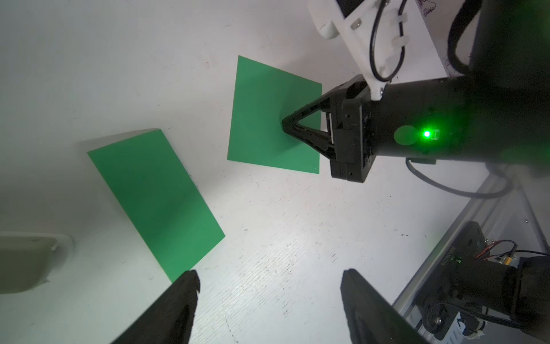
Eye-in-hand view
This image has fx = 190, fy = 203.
Relative to the camera, the green indicator light at pixel 427,134 sits at a depth of 13.7 cm.
The distance between the lens and the spot at 44,25 is 16.5 cm.
Measured in 3D, the distance from the green indicator light at pixel 427,134 to the spot at 453,229 is 31.9 cm.
The spot at 172,33 appears at a camera distance of 20.3 cm.
